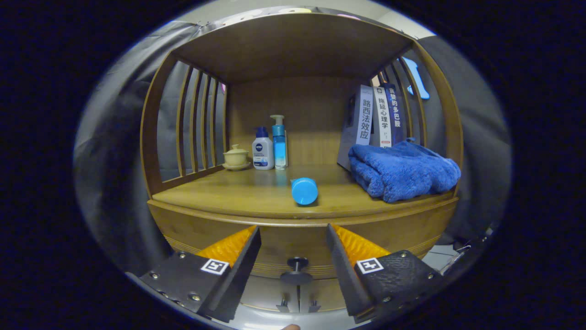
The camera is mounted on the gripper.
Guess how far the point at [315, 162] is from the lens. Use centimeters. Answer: Roughly 52.6 cm.
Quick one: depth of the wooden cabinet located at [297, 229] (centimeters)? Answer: Roughly 14.6 cm from the viewpoint.
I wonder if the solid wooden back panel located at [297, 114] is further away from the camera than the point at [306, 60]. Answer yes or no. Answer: yes
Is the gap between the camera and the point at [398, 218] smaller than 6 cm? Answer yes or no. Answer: no
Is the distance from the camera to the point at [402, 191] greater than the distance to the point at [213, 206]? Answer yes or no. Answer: no
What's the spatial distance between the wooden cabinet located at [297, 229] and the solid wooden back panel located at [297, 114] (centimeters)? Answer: Somewhere around 44.9 cm.
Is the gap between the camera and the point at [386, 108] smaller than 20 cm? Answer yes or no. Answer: no
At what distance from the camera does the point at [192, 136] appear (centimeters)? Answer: Roughly 30.7 cm from the viewpoint.
